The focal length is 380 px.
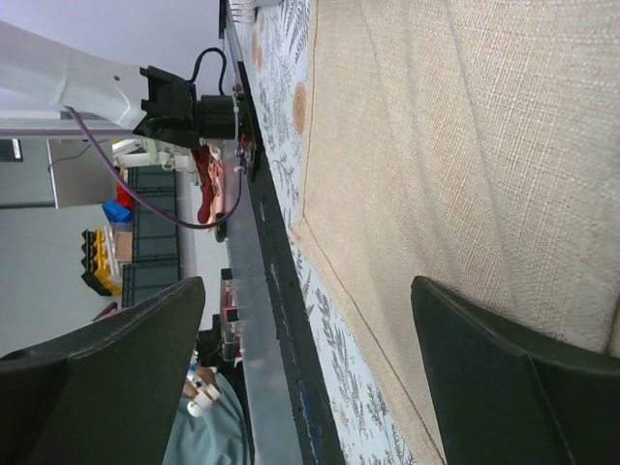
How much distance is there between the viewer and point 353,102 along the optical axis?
0.205m

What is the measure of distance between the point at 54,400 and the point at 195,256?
2.630m

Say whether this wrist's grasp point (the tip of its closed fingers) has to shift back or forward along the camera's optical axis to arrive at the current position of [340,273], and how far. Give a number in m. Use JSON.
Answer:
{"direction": "forward", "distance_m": 0.094}

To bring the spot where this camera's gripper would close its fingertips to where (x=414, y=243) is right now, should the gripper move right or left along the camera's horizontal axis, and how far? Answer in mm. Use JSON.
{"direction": "right", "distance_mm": 45}

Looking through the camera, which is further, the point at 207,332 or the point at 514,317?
the point at 207,332

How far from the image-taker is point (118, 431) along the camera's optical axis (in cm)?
8.4

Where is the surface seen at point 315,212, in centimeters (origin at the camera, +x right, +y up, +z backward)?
(0.4, 1.8, -27.7)

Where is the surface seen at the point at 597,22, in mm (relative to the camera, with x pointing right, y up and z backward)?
(64, 48, -84)

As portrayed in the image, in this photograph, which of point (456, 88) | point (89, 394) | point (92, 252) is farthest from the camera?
point (92, 252)

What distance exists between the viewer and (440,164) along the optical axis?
13.9cm

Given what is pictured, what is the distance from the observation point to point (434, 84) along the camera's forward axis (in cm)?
13.9

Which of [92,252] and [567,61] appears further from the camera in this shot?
[92,252]

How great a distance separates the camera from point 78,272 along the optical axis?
2.545 meters

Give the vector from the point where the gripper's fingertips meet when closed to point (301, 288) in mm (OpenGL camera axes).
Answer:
(-6, -26, -185)

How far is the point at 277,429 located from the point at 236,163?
433mm

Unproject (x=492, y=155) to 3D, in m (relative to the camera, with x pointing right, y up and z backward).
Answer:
(0.055, 0.025, -0.115)

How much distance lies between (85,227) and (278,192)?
278.7cm

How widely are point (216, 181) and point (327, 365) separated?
722 millimetres

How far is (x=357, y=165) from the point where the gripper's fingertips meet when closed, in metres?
0.085

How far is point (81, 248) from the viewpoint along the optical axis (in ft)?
8.546

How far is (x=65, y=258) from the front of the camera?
2.574 meters

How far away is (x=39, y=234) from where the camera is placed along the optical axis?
2610 mm

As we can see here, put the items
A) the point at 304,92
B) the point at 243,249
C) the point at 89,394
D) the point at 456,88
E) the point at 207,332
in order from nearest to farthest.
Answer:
1. the point at 89,394
2. the point at 456,88
3. the point at 304,92
4. the point at 243,249
5. the point at 207,332

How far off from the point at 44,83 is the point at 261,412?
0.537 m

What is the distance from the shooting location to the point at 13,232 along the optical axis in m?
2.577

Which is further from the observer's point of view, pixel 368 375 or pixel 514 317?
pixel 368 375

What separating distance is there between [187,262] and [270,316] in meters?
2.213
